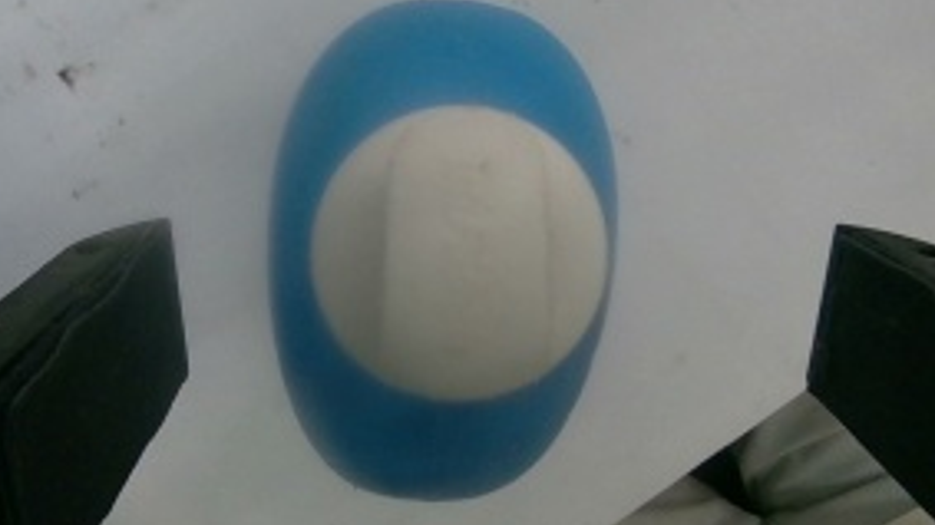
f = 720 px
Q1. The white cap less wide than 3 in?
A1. yes

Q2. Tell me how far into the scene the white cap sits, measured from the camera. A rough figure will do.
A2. 3 in

